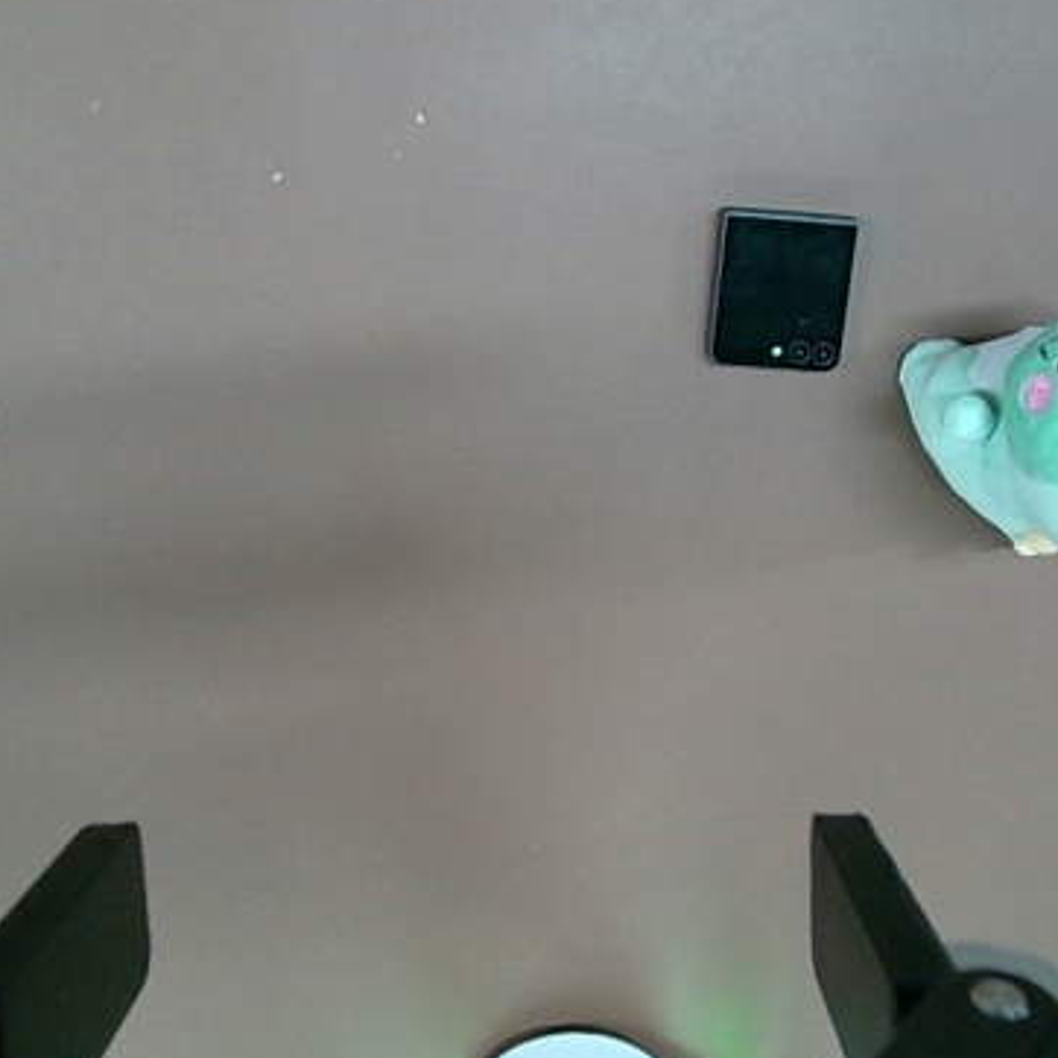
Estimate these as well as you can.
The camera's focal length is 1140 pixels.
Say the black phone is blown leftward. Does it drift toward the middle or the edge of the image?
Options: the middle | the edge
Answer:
the middle
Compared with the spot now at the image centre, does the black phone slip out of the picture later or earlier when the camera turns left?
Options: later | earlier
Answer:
earlier
